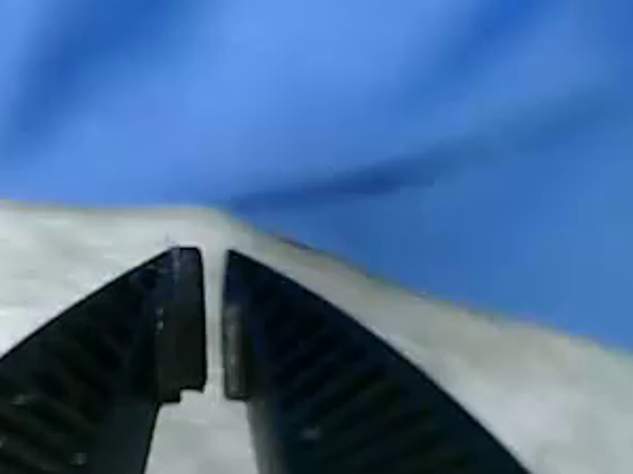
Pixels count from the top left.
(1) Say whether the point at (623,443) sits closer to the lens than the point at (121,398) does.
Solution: No
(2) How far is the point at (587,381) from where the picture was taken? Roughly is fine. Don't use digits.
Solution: Fifteen centimetres
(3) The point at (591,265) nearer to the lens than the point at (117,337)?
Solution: No
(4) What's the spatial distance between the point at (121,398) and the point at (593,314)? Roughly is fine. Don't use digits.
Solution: Seven centimetres
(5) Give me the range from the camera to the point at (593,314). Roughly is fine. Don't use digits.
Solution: Fourteen centimetres
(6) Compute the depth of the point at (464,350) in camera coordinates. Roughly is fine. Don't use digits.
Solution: Fourteen centimetres
